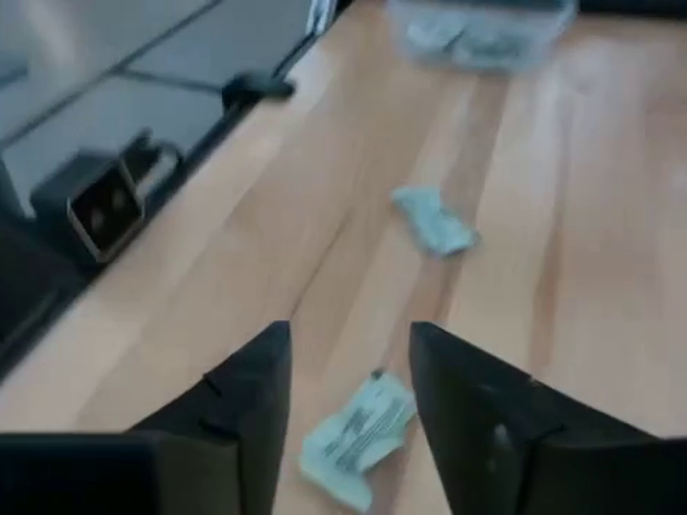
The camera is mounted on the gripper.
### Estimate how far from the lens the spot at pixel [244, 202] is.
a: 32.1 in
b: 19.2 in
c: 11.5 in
c: 11.5 in

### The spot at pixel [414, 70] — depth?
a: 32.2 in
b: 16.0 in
b: 16.0 in

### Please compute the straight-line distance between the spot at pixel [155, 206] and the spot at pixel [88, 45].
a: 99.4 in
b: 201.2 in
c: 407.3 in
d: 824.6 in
a: 99.4 in

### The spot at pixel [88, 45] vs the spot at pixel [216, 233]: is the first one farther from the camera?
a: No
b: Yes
b: Yes

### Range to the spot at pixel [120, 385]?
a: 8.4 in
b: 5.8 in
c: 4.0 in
a: 8.4 in

